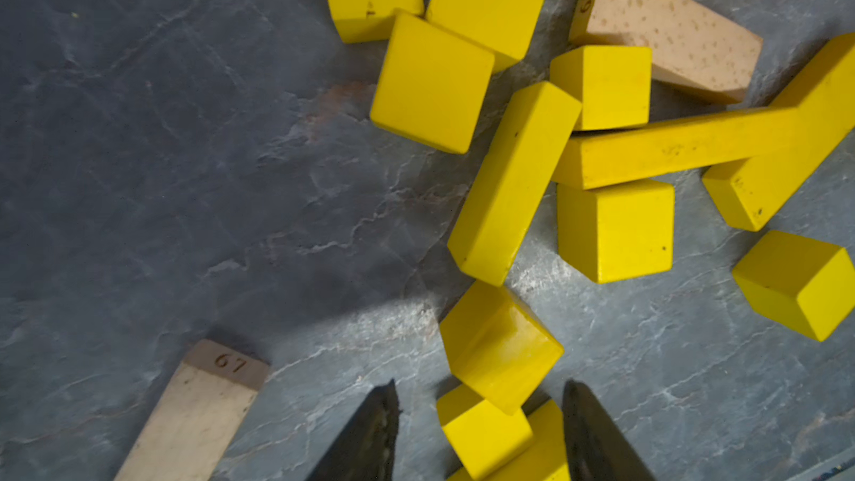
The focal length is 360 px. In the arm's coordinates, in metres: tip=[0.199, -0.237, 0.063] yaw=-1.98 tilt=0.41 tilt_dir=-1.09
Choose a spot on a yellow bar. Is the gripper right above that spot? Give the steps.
Yellow bar: at (702, 141)
Going straight down, the gripper lands at: (452, 355)
Gap right in the picture ≈ 0.086 m
Gap up in the picture ≈ 0.065 m
Picture right, in the arm's axes = (cos(yaw), sin(yaw)) = (cos(-1.98), sin(-1.98)) = (-0.398, -0.917)
Picture up, in the arm's axes = (-sin(yaw), cos(yaw)) = (0.917, -0.398)
Move = gap right · picture right + gap up · picture up = 0.086 · (-0.398, -0.917) + 0.065 · (0.917, -0.398) = (0.025, -0.105) m
Target = tip + move = (0.199, -0.237) + (0.025, -0.105) = (0.224, -0.342) m
Length of the move = √(0.025² + (-0.105)²) = 0.108 m
Lined up (within 0.02 m)? 0.108 ≥ 0.02, so no
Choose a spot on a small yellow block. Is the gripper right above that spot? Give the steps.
Small yellow block: at (504, 350)
Going straight down, the gripper lands at: (452, 355)
Gap right in the picture ≈ 0.016 m
Gap up in the picture ≈ 0.001 m
Picture right, in the arm's axes = (cos(yaw), sin(yaw)) = (cos(-1.98), sin(-1.98)) = (-0.398, -0.917)
Picture up, in the arm's axes = (-sin(yaw), cos(yaw)) = (0.917, -0.398)
Move = gap right · picture right + gap up · picture up = 0.016 · (-0.398, -0.917) + 0.001 · (0.917, -0.398) = (-0.005, -0.015) m
Target = tip + move = (0.199, -0.237) + (-0.005, -0.015) = (0.194, -0.252) m
Length of the move = √((-0.005)² + (-0.015)²) = 0.016 m
Lined up (within 0.02 m)? 0.016 < 0.02, so yes
